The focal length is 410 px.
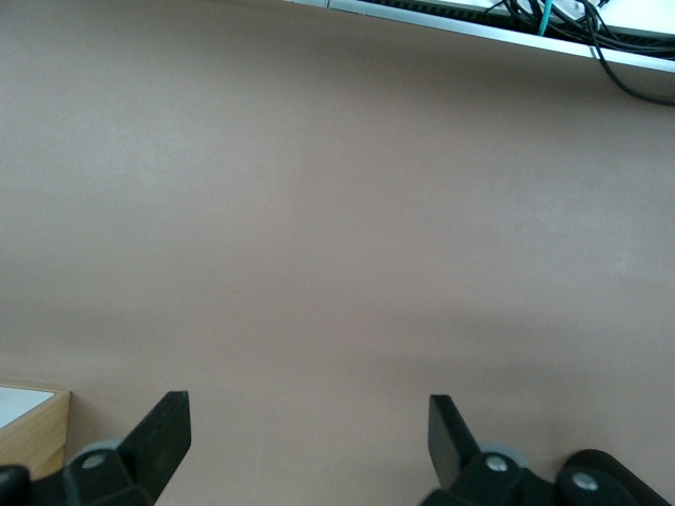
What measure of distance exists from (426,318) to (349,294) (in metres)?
0.113

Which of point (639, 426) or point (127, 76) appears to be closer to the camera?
point (127, 76)

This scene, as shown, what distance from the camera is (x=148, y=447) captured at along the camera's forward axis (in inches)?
4.63

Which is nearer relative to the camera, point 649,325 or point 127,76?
point 127,76

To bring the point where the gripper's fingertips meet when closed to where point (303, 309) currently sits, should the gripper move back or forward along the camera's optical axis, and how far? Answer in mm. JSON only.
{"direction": "forward", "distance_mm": 395}

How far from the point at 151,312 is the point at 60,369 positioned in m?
0.147

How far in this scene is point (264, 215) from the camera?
548 mm

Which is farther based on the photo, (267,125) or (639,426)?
(639,426)

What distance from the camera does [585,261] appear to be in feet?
1.879

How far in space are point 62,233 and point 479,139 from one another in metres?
0.573

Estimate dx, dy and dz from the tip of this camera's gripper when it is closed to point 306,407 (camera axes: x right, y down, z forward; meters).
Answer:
(-0.036, 0.154, 0.405)

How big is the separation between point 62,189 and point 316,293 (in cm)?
36.3

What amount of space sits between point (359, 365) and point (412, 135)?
323 millimetres

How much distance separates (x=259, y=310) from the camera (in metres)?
0.556

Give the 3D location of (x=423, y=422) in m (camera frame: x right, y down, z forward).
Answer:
(0.117, 0.237, 0.574)

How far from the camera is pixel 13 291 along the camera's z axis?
540 millimetres

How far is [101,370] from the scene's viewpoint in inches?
21.73

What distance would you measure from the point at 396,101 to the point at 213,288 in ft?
1.152

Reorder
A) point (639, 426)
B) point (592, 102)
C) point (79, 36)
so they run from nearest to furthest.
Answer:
point (79, 36) < point (592, 102) < point (639, 426)

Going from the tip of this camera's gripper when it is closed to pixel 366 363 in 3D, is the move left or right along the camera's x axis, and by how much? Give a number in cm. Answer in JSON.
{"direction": "right", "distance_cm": 4.7}

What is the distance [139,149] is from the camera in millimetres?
534

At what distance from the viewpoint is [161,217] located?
1.778ft

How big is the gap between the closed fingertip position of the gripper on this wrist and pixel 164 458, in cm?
5.8

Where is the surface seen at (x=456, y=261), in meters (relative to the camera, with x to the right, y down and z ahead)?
(0.160, 0.010, 0.564)

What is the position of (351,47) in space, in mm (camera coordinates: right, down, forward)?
(15, -274, 538)

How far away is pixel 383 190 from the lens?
55.3 cm

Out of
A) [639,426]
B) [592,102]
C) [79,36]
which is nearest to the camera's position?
[79,36]
